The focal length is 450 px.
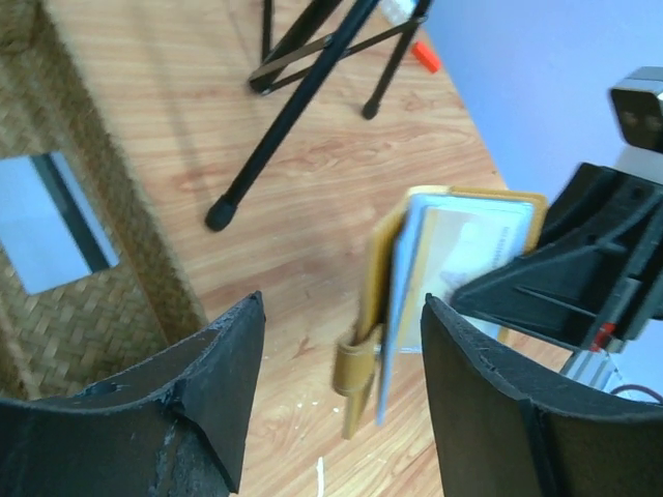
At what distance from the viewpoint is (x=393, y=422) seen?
1.282 ft

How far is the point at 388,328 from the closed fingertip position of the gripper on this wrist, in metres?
0.058

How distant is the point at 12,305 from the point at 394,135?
0.444 metres

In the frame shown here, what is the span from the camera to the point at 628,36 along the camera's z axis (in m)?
0.606

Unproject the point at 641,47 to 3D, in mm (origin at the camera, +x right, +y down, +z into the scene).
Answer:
(429, -279, 598)

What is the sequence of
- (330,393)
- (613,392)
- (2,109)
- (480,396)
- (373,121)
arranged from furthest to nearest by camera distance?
(613,392) → (373,121) → (330,393) → (2,109) → (480,396)

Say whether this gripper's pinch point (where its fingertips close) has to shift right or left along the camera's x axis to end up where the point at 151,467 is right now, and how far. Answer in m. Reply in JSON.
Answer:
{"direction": "left", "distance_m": 0.029}

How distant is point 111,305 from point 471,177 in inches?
20.87

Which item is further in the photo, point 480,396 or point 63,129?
point 63,129

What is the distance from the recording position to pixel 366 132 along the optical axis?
53.4 cm

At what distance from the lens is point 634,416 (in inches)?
1.61

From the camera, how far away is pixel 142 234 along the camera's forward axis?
0.906 feet

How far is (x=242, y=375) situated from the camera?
0.376 feet

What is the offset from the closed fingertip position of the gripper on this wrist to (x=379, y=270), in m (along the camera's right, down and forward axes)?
(0.015, -0.010, 0.024)

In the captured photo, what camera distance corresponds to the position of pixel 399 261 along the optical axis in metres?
0.181

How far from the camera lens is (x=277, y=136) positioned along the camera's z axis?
31.4 centimetres

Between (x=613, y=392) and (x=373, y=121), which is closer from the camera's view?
(x=373, y=121)

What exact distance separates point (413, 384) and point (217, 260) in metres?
0.220

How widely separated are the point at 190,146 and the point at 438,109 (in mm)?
435

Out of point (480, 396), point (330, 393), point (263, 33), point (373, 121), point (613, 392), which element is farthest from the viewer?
point (613, 392)

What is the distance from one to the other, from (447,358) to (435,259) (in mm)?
136

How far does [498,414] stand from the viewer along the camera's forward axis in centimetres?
7.5

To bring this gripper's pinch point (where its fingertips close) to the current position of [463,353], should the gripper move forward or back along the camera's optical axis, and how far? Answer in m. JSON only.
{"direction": "back", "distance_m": 0.053}

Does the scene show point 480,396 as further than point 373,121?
No

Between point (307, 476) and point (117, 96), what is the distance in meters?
0.318

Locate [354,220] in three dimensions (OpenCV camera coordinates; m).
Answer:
(0.024, -0.029, 0.462)

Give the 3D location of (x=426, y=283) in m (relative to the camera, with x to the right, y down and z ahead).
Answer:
(0.052, 0.019, 0.245)
